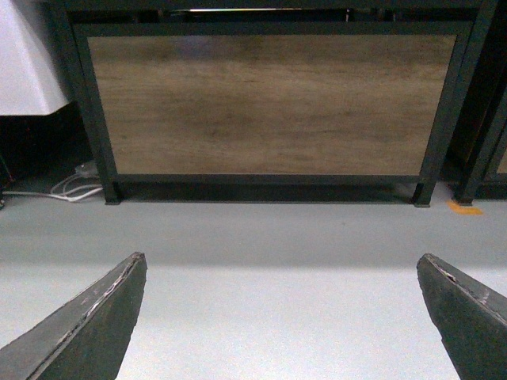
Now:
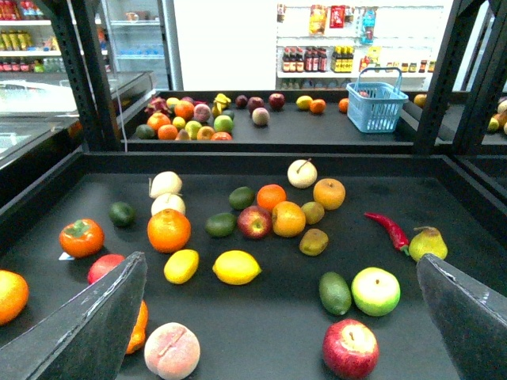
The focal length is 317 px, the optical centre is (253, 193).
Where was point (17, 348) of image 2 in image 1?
on the gripper
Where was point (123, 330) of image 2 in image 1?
on the gripper
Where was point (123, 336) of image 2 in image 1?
on the gripper
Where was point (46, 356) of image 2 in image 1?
on the gripper
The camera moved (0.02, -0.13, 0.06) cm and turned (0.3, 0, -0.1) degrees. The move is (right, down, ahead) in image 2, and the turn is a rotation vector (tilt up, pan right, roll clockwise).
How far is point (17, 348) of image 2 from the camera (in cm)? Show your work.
Match in image 1: it moves with the camera, so can't triangulate
Depth by eye ≈ 6.2 cm
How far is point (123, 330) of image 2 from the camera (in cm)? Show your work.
Match in image 1: it moves with the camera, so can't triangulate
Depth by eye ≈ 8.7 cm
